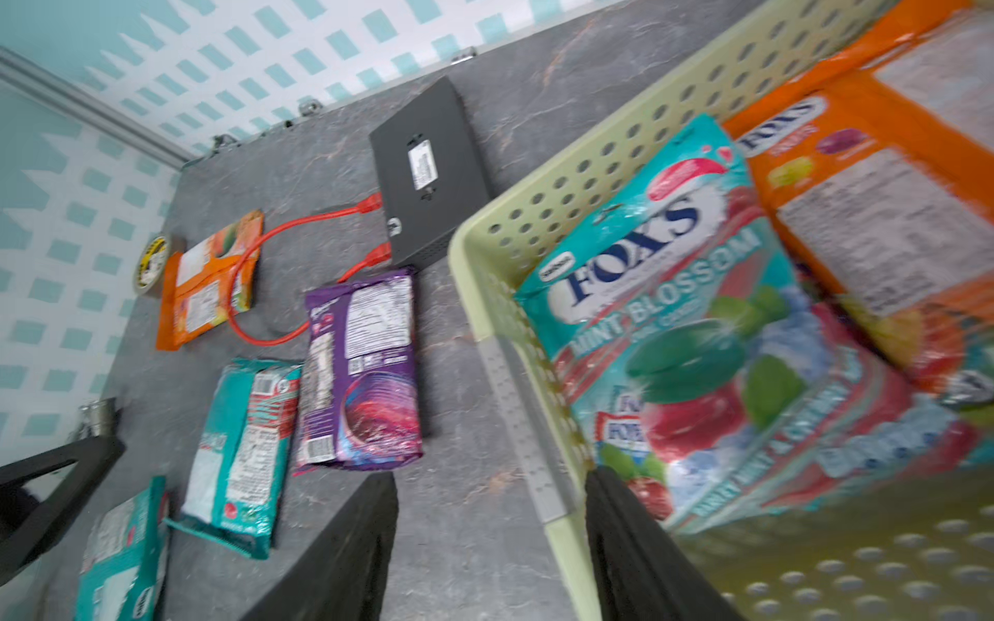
1. My fingers vs the basket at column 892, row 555: how far apart, left to right?
1) 15.6 centimetres to the left
2) 15.6 centimetres to the right
2
2. My fingers vs the purple bag at column 360, row 425: how far apart, left to right?
1) 10.0 centimetres to the right
2) 10.0 centimetres to the left
2
3. My fingers vs the teal mint bag at column 239, row 462: how far apart, left to right?
1) 23.6 centimetres to the left
2) 23.6 centimetres to the right
1
4. Going by the picture from the wrist, should the gripper shift up or shift down to point at the basket?
1) up
2) down
2
5. Forward gap along the tool axis between gripper tips and the basket?
1.9 centimetres
